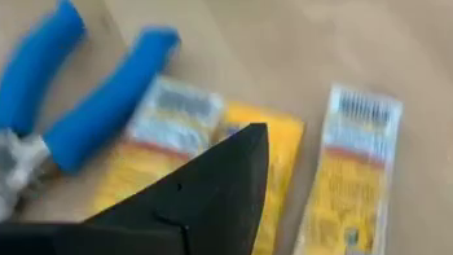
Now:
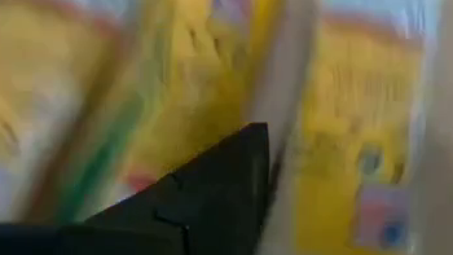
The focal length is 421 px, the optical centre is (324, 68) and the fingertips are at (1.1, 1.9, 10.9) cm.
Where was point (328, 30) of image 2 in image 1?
[328, 157]
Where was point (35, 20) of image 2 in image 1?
[147, 160]
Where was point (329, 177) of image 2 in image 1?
[326, 247]
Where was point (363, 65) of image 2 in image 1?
[348, 178]
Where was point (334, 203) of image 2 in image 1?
out of view
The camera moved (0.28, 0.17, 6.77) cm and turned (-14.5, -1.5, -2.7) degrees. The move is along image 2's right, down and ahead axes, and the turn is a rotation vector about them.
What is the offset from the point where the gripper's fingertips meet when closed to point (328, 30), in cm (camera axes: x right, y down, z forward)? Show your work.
In image 1: (328, 157)
Lens distortion: small
With the camera's turn undone = (328, 157) rotated by (14.5, 1.5, 2.7) degrees = (337, 50)
Disparity in y = 50 - 30 = 20 px
Pixels from centre = 50 - 68 = -18 px
Depth = (focal length · move down - pixels from centre · move ahead) / disparity = (421 · 0.17 - (-18) · 6.77) / 20 = (71.57 - (-121.86)) / 20 = 193.43 / 20 = 9.7 cm
Right of the camera = (x - centre x) · depth / focal length = (328 - 324) · 9.7 / 421 = 0.1 cm
Down from the camera = (y - centre y) · depth / focal length = (30 - 68) · 9.7 / 421 = -0.9 cm
Offset = (right, down, depth) - fingertips = (0.1, -0.9, 9.7) - (1.1, 1.9, 10.9) = (-1.0, -2.8, -1.2) cm
Would closing now pinch that exact spot? no
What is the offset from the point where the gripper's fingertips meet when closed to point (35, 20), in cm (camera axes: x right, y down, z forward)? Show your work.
In image 1: (147, 160)
Lens distortion: small
With the camera's turn undone = (147, 160) rotated by (14.5, 1.5, 2.7) degrees = (162, 44)
Disparity in x = 162 - 35 = 127 px
Pixels from centre = 162 - 324 = -162 px
Depth = (focal length · move right - pixels from centre · move ahead) / disparity = (421 · 0.28 - (-162) · 6.77) / 127 = (117.88 - (-1096.74)) / 127 = 1214.62 / 127 = 9.6 cm
Right of the camera = (x - centre x) · depth / focal length = (35 - 324) · 9.6 / 421 = -6.6 cm
Down from the camera = (y - centre y) · depth / focal length = (20 - 68) · 9.6 / 421 = -1.1 cm
Offset = (right, down, depth) - fingertips = (-6.6, -1.1, 9.6) - (1.1, 1.9, 10.9) = (-7.7, -3.0, -1.3) cm
Would closing now pinch that exact spot? no
